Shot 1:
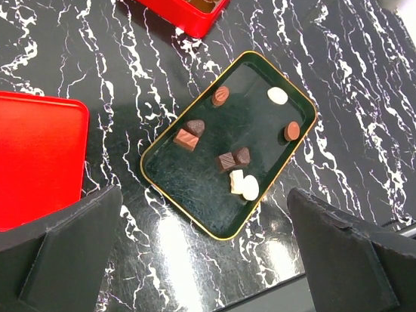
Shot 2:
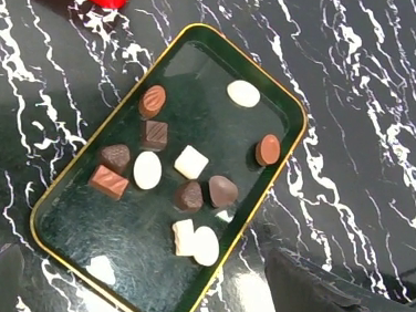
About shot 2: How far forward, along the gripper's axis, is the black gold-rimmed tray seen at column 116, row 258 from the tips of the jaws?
0.153 m.

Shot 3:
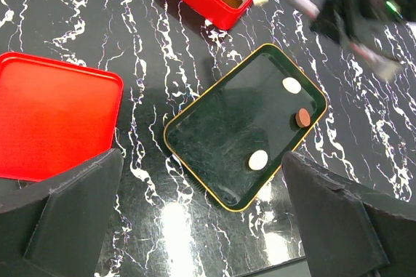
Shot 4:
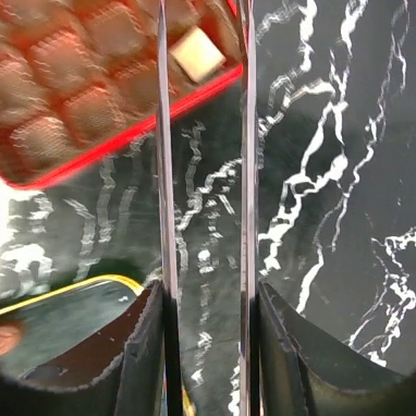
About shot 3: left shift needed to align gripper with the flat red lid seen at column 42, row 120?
Yes.

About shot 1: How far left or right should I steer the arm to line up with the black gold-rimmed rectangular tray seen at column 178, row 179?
Left: 0.045 m.

